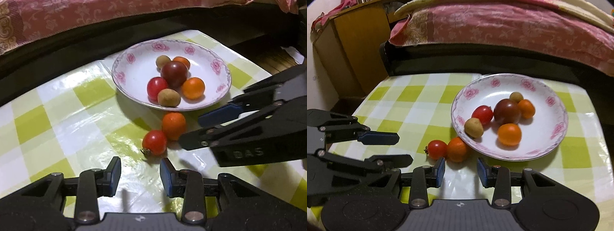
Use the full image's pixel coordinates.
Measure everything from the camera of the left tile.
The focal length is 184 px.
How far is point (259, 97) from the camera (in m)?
0.15
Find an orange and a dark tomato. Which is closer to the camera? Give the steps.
Orange: at (173, 125), depth ≈ 20.7 cm
Dark tomato: at (174, 72), depth ≈ 25.4 cm
Comparison: 20.7 < 25.4
Closer: orange
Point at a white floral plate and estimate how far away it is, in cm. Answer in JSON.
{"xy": [138, 63], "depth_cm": 31.3}
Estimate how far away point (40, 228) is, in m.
0.04
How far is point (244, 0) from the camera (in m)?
0.45
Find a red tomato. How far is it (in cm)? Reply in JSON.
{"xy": [157, 89], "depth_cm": 24.6}
